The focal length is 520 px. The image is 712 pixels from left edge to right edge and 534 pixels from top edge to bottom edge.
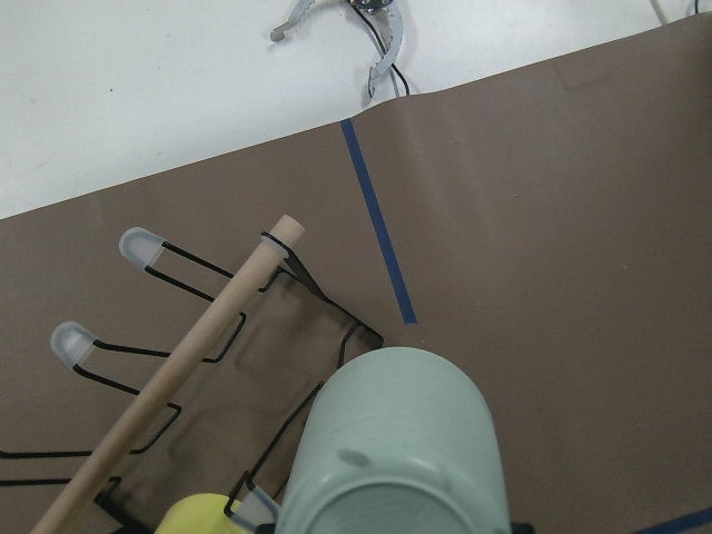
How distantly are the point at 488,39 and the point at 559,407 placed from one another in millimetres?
424

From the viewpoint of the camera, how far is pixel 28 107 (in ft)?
2.033

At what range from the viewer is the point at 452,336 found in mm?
429

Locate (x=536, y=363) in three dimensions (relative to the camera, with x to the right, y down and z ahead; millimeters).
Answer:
(147, 76, 422)

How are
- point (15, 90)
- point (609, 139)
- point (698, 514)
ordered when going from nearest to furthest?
1. point (698, 514)
2. point (609, 139)
3. point (15, 90)

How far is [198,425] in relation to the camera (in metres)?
0.416

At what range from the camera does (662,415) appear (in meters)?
0.410

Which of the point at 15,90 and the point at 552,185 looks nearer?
the point at 552,185

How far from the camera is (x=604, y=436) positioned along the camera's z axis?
0.408 m

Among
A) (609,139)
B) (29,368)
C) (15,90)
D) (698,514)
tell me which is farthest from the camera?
(15,90)

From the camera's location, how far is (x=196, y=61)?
62.2 cm

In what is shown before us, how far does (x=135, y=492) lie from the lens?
405 millimetres

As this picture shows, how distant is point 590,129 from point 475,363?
0.235 metres

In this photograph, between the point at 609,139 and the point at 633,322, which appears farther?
the point at 609,139

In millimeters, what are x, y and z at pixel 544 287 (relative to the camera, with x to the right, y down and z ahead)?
(158, 15, 436)

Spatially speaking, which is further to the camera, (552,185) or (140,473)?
(552,185)

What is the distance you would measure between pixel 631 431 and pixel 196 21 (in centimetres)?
63.9

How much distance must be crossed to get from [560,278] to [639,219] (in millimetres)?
88

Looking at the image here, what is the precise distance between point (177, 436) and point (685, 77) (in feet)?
1.790

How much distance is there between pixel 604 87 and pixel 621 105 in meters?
0.022

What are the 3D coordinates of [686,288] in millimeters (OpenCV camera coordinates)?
(276, 16, 431)

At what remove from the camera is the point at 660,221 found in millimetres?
444

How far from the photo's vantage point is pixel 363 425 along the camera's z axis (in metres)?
0.130
